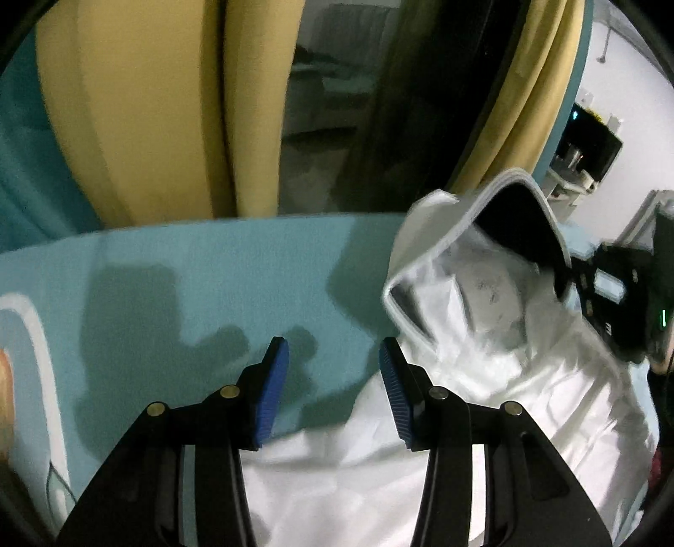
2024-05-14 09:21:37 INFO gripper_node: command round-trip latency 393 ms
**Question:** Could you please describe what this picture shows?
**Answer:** A black two-fingered gripper reaches towards crumpled white fabric on a teal surface, with yellow and teal curtains, a dark window and part of a room behind it.

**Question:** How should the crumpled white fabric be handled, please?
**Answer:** Pinch a loose fold gently and lift it slowly so that it doesn't snag.

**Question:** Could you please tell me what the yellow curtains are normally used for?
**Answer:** Covering a window and blocking light.

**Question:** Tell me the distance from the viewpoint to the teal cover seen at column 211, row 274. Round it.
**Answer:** 17 centimetres

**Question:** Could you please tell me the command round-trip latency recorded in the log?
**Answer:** The recorded command round-trip latency is 393 ms.

